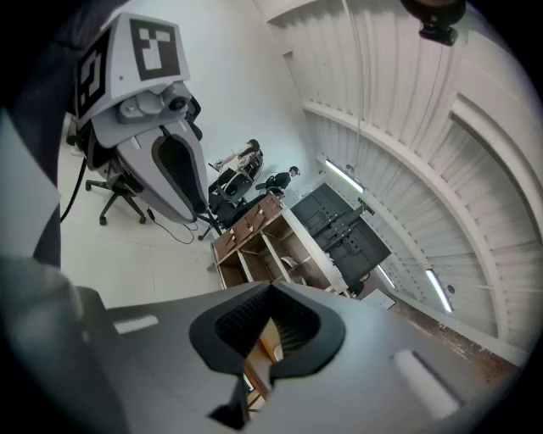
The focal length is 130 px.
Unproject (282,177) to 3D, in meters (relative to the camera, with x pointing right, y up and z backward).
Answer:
(0.241, 0.883, -2.766)

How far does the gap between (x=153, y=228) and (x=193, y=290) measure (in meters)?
0.731

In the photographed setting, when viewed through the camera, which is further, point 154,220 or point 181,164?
point 154,220

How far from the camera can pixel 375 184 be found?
7.695ft

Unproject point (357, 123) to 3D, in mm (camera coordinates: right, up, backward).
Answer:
(1292, 1423, -1462)

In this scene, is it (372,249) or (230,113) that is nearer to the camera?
(372,249)

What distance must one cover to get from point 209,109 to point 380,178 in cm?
332.5

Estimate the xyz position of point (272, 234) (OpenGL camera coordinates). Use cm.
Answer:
(0.7, -17.6, -130.3)

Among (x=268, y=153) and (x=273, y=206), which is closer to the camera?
(x=273, y=206)

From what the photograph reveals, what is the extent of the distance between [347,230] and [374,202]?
232.7 centimetres

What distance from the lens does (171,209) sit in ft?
0.339

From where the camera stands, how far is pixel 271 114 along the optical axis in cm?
199.6

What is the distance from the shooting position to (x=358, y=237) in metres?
1.247

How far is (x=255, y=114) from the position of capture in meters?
1.877

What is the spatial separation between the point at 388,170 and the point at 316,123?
179.5 centimetres

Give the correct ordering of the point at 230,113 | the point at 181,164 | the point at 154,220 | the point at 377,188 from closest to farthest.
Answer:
the point at 181,164, the point at 154,220, the point at 230,113, the point at 377,188

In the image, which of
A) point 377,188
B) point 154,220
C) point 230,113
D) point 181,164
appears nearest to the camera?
point 181,164

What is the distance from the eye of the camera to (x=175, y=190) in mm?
106

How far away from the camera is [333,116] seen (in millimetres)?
1665

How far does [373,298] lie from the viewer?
7.996 feet

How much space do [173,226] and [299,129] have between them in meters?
2.987

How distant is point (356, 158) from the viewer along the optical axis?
2.238 metres

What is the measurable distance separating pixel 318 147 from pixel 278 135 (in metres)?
1.358
